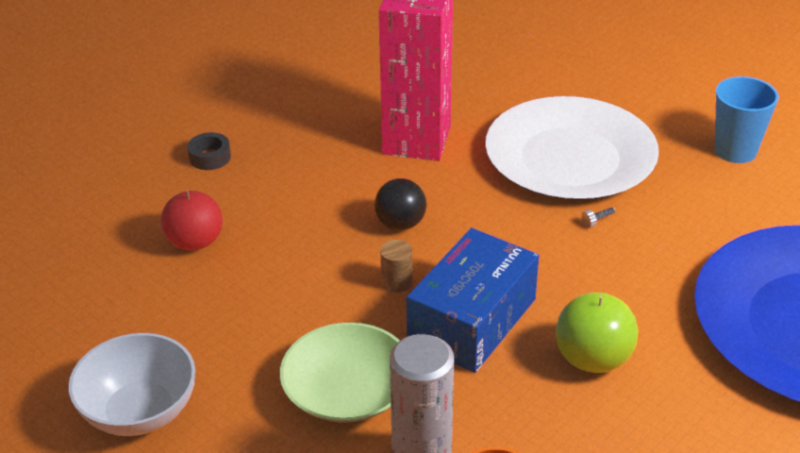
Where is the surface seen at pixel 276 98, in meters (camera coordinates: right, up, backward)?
(-0.154, 0.160, -1.536)

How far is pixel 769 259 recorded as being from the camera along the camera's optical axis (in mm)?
1277

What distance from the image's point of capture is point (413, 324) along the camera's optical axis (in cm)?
118.2

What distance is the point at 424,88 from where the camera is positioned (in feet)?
4.494

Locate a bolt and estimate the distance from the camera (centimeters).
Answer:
(592,217), 132.4 centimeters

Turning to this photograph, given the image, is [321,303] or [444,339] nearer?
[444,339]

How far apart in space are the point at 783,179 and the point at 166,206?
69.3cm

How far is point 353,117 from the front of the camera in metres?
1.502

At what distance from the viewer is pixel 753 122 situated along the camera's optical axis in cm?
137.4

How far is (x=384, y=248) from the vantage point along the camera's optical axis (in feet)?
4.090

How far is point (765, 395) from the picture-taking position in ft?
3.760

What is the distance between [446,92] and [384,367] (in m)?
0.386

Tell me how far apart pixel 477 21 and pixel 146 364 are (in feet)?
2.432

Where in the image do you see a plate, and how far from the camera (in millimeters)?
(572, 147), 1442 millimeters

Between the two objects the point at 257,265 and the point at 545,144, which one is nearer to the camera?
the point at 257,265

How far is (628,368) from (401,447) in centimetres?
25.5

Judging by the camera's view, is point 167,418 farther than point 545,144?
No

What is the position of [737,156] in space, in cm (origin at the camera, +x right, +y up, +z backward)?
(38.9, 8.1, -141.3)

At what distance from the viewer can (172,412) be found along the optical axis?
1089 millimetres
